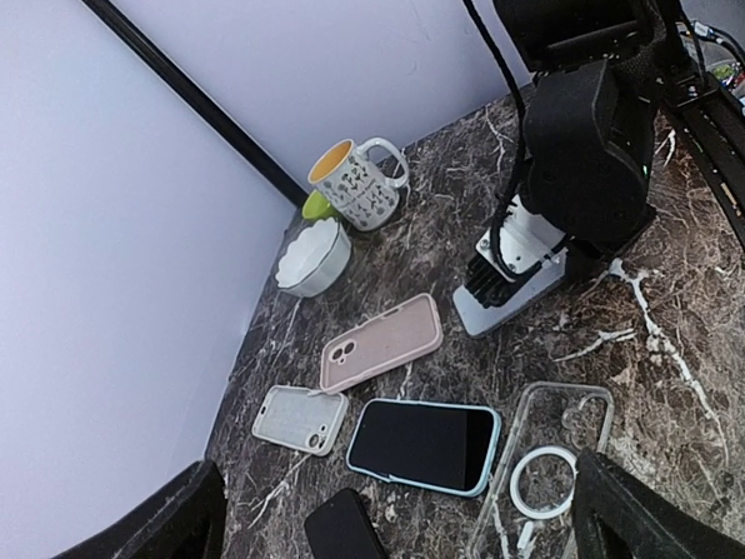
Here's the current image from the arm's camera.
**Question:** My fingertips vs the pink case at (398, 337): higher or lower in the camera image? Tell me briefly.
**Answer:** The fingertips are lower in the camera image.

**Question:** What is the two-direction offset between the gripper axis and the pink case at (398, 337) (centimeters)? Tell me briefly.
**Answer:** The gripper should go 0.4 cm right and 17.3 cm down.

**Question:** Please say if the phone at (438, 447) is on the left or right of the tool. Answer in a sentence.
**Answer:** Relative to the end effector, the phone at (438, 447) falls on the right.

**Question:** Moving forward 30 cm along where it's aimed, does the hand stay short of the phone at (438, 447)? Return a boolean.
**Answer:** False

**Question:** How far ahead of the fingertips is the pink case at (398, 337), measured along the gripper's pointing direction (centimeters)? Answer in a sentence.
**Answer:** The remaining forward travel before the fingers are even with the pink case at (398, 337) is 32.1 cm.

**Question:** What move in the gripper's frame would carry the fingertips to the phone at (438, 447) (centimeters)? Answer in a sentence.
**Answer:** Move the gripper 3.7 cm right, 19.0 cm down and 17.9 cm forward.

